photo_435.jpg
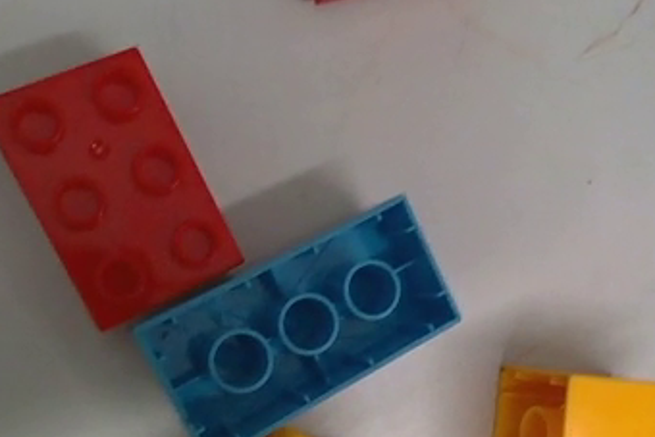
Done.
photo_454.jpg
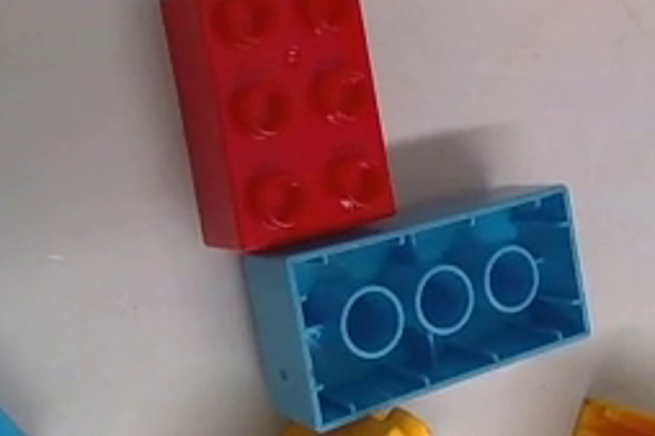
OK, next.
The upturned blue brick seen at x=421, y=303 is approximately 0.034 metres in width.
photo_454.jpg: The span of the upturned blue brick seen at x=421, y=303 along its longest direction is 0.067 metres.
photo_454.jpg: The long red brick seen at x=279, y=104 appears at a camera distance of 0.178 metres.
